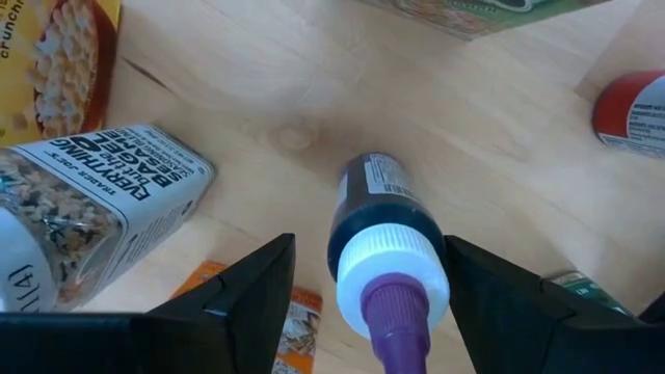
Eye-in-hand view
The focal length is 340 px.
[request] In standard image pixel coordinates, would the check x(the bagel seasoning jar) < x(the purple-capped bottle at (376, 244)) pass?
[reply] Yes
[request] Is the purple-capped bottle at (376, 244)'s pixel column index in the image lower than the bagel seasoning jar's?
[reply] No
